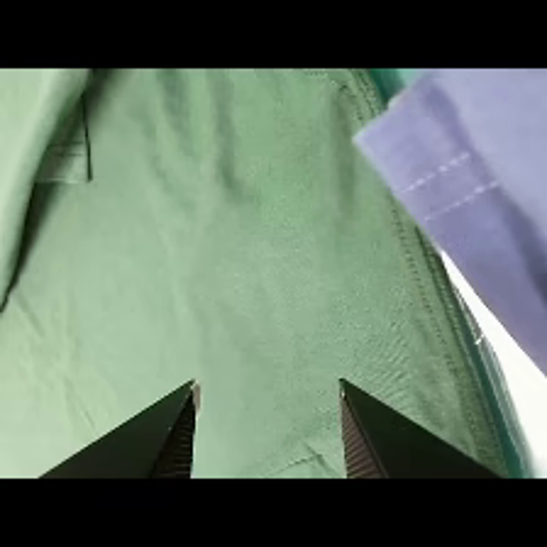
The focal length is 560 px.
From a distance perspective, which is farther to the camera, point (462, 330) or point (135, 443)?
point (462, 330)

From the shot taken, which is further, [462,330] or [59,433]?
[59,433]

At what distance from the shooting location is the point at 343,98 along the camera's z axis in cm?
21.4

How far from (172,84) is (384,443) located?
21.1cm

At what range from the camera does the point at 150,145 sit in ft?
0.963

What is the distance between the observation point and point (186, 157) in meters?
0.279

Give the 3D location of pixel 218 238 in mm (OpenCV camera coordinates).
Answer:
(-10, -33, 283)

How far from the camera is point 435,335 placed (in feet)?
0.725

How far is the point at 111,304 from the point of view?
36.9cm

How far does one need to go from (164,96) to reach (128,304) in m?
0.134

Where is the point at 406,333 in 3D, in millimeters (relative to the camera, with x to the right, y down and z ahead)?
(69, 12, 229)

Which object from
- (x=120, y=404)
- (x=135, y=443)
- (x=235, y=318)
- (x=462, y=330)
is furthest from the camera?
(x=120, y=404)

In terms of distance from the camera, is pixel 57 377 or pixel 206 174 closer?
pixel 206 174

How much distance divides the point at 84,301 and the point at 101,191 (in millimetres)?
89

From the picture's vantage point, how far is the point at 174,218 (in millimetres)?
300

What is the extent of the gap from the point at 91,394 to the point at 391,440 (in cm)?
34.2

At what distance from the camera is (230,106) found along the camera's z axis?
250 mm

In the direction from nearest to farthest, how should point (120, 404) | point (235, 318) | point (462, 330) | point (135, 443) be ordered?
1. point (135, 443)
2. point (462, 330)
3. point (235, 318)
4. point (120, 404)

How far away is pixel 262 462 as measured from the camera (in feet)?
1.044

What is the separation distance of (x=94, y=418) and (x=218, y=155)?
0.259 m

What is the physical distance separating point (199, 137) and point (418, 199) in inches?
7.39

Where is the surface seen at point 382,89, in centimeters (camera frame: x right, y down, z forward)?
(5.2, -7.8, 20.2)

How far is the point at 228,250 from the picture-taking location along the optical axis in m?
0.281
